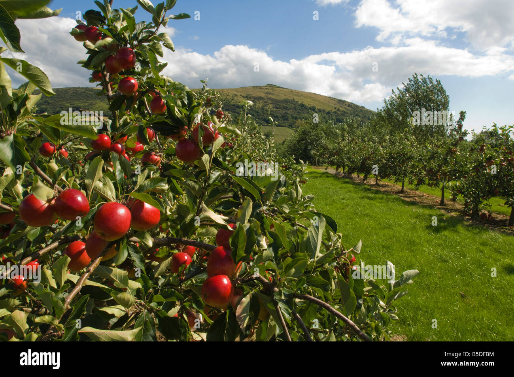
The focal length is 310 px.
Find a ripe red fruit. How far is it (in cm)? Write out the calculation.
Position in the image: (112, 221)
Edges: (101, 238), (123, 205)
Size in the image = sqrt((123 - 101)**2 + (238 - 205)**2) = 40 px
Physical size ~ 7.4 cm
Distance = focal length * physical size / size in the image = 310 * 7.4 / 40 = 57.4 cm
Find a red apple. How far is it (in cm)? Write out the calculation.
Position in the image: (37, 212)
Edges: (19, 205), (56, 219)
Size in the image = sqrt((56 - 19)**2 + (219 - 205)**2) = 40 px
Physical size ~ 7.4 cm
Distance = focal length * physical size / size in the image = 310 * 7.4 / 40 = 57.4 cm
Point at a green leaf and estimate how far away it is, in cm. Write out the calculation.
Position in the image: (110, 334)
Edges: (78, 332), (135, 335)
Size in the image = sqrt((135 - 78)**2 + (335 - 332)**2) = 57 px
Physical size ~ 9.5 cm
Distance = focal length * physical size / size in the image = 310 * 9.5 / 57 = 51.7 cm
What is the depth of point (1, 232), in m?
0.81
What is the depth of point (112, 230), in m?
0.57
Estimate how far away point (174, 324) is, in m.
0.63
